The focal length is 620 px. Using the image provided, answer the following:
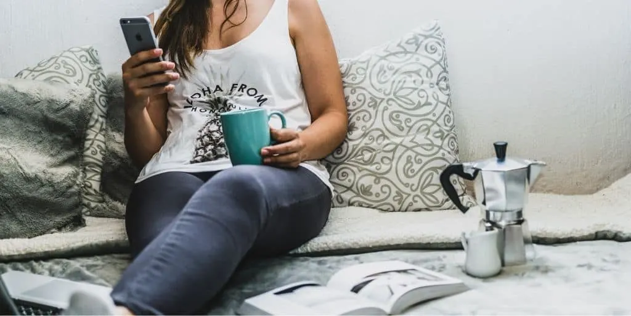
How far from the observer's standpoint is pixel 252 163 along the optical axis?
1.02 metres

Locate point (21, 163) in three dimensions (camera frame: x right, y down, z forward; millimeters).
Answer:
(-599, 11, 1267)

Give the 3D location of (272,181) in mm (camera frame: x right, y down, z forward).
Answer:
(-67, 37, 962)

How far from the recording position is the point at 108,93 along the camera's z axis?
4.98 feet

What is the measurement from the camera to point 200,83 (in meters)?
1.27

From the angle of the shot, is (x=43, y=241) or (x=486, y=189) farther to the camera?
(x=43, y=241)

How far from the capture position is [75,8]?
5.38 ft

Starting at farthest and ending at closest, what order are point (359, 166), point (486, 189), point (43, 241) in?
point (359, 166), point (43, 241), point (486, 189)

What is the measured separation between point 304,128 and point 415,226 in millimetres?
303

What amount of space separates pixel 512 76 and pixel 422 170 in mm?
396

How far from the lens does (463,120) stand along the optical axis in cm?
158

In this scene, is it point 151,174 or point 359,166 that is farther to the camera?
point 359,166

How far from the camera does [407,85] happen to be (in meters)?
1.42

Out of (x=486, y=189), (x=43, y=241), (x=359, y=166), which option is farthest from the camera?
(x=359, y=166)

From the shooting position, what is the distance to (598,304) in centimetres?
83

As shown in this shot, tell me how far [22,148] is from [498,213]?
37.5 inches

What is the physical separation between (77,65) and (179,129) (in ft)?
1.36

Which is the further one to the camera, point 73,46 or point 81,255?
point 73,46

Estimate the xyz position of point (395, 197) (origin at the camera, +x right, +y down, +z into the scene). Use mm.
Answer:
(175, 87, 1364)

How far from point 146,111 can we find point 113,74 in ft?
1.14

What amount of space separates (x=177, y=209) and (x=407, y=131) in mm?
580

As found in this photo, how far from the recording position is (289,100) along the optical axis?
50.2 inches

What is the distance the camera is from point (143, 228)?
1.01 meters
